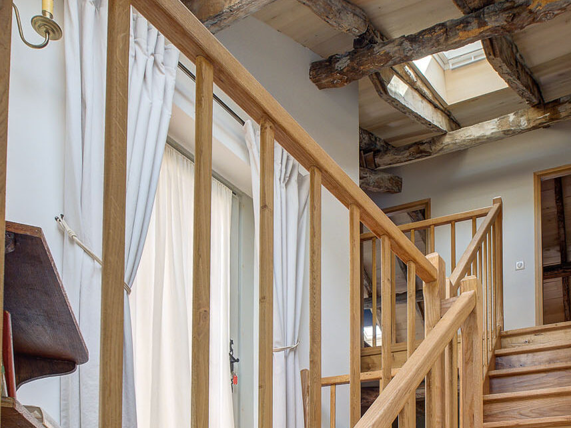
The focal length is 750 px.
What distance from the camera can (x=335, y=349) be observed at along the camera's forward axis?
189 inches

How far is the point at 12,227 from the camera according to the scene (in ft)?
5.10

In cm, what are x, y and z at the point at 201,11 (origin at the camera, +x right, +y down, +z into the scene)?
(-43, -104, 383)

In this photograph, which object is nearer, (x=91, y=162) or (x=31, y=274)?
(x=31, y=274)

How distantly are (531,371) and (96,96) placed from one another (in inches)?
112

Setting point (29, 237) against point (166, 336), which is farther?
point (166, 336)

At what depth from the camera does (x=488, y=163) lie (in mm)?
6490

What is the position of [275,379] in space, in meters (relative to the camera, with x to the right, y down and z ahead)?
(-0.05, 0.82, 3.70)

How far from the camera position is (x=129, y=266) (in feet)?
9.42

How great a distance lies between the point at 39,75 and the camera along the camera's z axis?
2.95 metres

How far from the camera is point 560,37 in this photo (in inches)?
198

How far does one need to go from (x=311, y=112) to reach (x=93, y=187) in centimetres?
237

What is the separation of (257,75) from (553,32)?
2.04 meters

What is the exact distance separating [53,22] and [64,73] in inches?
21.3

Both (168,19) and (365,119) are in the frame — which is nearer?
(168,19)

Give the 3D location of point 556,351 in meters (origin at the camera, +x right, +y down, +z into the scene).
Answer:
(1.63, 0.82, 4.48)

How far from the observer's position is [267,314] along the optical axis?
1282 mm

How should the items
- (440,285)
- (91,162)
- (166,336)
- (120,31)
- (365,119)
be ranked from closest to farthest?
1. (120,31)
2. (440,285)
3. (91,162)
4. (166,336)
5. (365,119)

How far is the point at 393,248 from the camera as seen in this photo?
184cm

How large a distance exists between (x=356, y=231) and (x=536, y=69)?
430 cm

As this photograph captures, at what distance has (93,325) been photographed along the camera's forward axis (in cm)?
272

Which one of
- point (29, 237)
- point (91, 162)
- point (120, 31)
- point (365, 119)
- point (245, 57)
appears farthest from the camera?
point (365, 119)

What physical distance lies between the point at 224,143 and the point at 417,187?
3260mm
